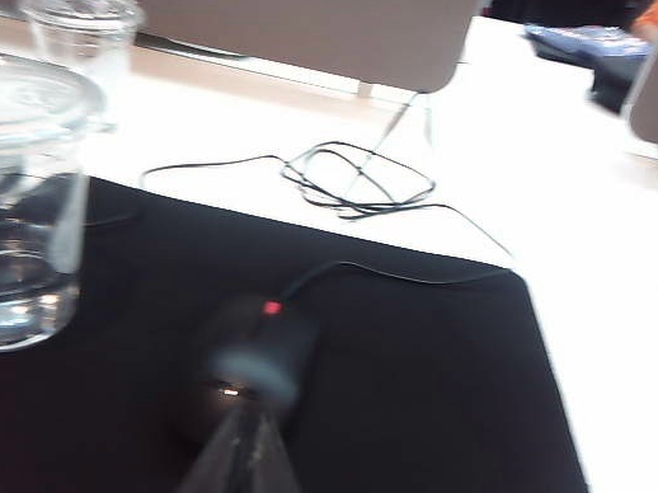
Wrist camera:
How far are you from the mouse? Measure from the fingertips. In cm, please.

Around 18.0 centimeters

